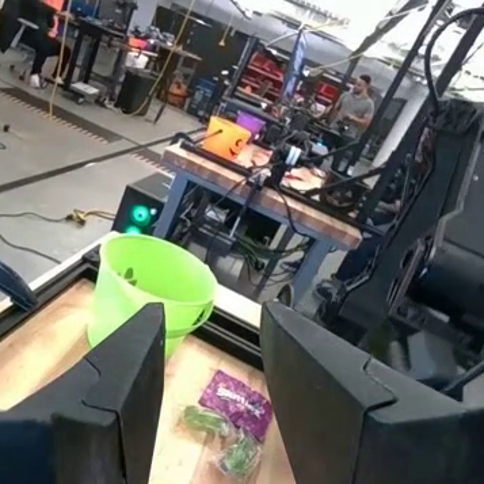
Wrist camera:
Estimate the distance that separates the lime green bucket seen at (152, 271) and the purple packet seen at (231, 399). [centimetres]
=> 18.9
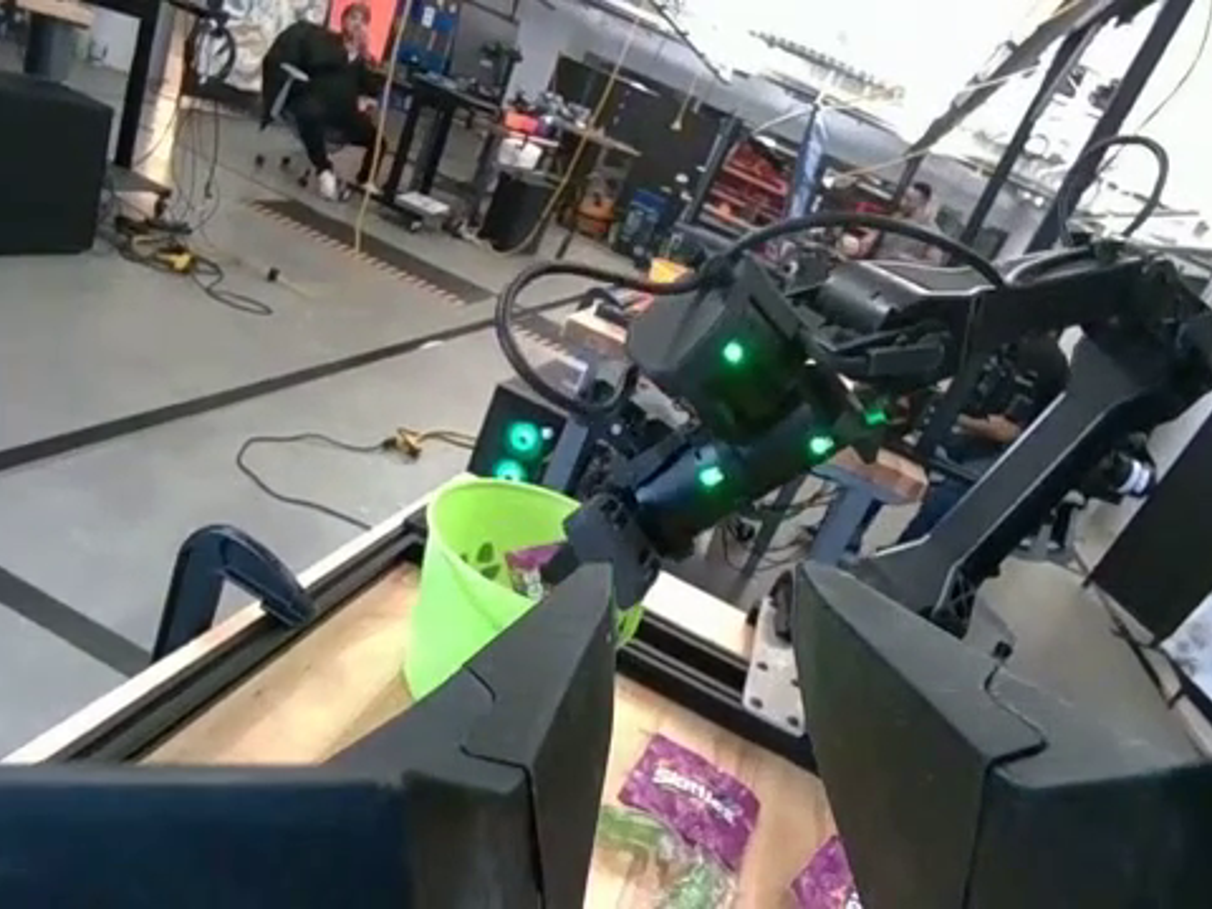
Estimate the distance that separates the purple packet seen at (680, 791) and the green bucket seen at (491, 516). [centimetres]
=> 22.0
